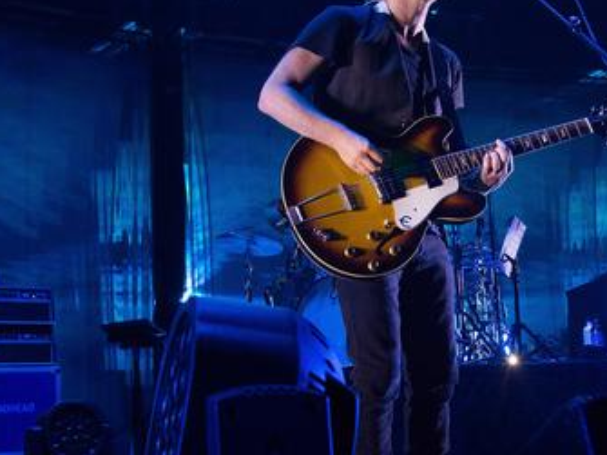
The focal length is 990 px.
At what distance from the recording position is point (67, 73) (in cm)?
941

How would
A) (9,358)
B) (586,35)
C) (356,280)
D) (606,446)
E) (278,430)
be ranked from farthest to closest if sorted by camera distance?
(9,358), (586,35), (356,280), (278,430), (606,446)

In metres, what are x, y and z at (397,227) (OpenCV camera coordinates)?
(0.27, 0.00, 2.84)

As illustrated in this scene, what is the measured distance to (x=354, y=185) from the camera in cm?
290

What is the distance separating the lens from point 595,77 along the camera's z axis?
442 inches

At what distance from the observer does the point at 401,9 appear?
9.90 feet

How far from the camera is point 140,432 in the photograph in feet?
20.3

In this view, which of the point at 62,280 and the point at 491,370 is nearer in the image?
the point at 491,370

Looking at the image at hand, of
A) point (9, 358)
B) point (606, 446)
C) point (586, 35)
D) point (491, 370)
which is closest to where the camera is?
point (606, 446)

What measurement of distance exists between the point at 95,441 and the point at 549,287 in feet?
20.8

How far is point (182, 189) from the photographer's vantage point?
921 centimetres

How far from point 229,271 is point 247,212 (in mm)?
616

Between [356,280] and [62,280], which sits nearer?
[356,280]

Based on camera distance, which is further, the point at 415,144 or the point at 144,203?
the point at 144,203

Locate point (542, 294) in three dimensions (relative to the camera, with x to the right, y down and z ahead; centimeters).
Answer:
(263, 74, 1074)

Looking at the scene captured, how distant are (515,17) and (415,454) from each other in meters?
8.27

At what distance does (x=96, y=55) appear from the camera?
31.3ft

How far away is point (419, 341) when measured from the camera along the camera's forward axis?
9.25ft

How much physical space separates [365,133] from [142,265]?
662cm

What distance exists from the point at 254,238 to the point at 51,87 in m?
2.42

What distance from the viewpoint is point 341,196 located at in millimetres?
2895

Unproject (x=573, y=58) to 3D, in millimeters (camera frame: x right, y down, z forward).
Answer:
(3029, -1894, 10909)

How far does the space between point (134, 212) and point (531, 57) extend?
4649 millimetres
